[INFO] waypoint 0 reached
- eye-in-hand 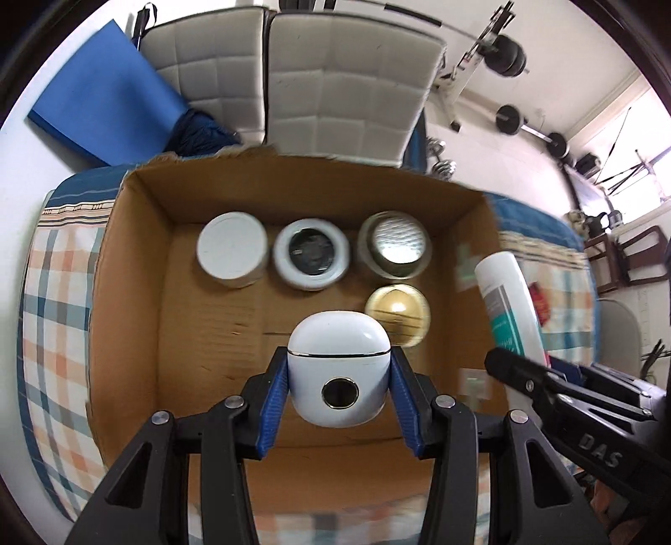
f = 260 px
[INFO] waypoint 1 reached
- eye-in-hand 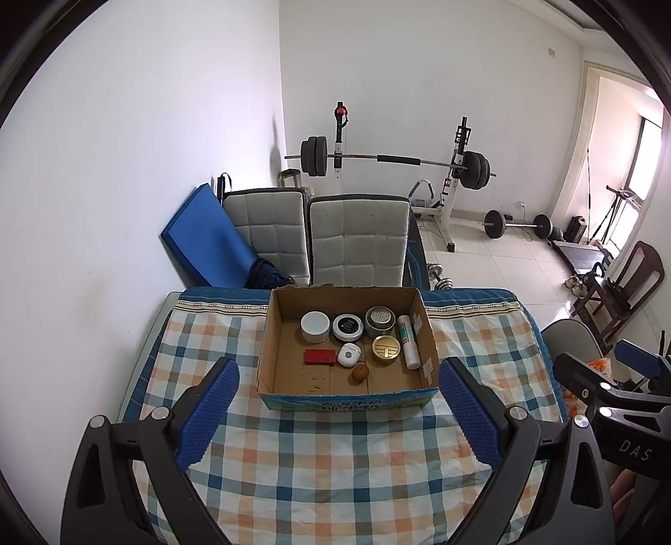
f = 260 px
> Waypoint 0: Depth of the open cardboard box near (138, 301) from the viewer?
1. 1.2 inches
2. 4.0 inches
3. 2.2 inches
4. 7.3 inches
4
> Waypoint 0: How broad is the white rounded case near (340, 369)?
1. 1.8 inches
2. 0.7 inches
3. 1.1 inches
1
